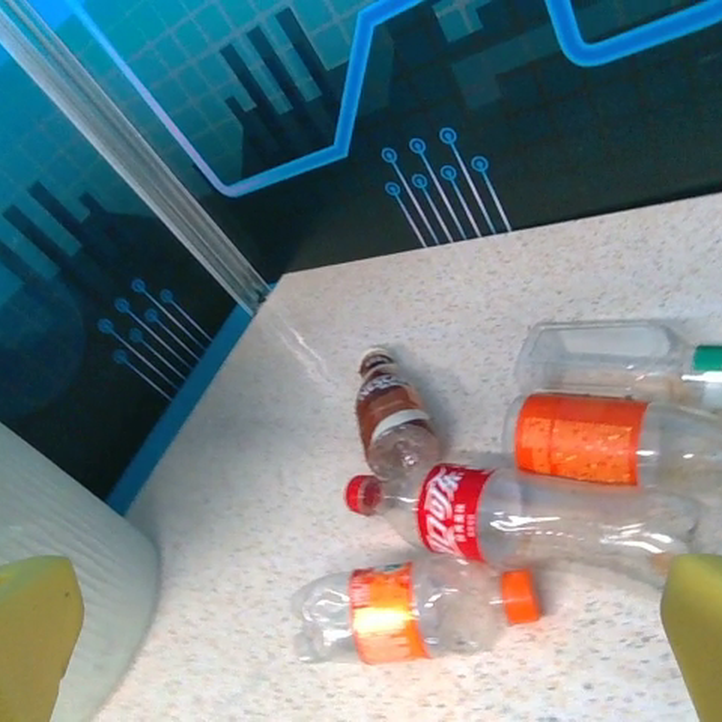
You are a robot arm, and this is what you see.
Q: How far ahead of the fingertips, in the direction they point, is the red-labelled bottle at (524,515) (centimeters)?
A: 20.8 cm
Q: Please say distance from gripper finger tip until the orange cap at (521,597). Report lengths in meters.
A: 0.280 m
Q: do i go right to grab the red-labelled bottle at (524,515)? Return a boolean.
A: true
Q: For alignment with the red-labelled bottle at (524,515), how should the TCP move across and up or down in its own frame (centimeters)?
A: 9.6 cm to the right, 16.3 cm down
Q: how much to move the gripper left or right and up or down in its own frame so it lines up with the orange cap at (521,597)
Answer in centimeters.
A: 9.1 cm to the right, 19.7 cm down
